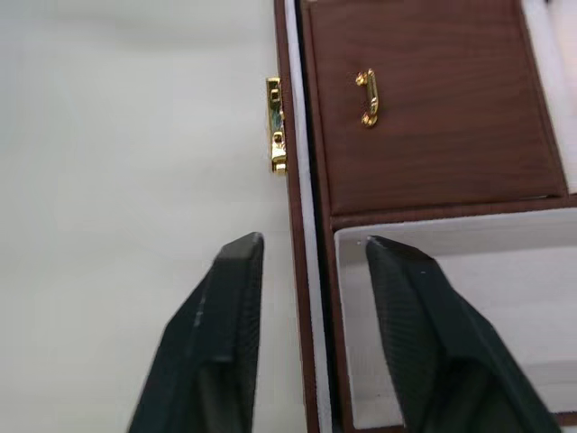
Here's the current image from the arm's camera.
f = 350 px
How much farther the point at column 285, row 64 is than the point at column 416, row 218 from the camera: 0.02 m.
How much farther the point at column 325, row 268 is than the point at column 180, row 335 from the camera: 0.05 m.
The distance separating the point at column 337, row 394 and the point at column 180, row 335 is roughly 0.07 m.
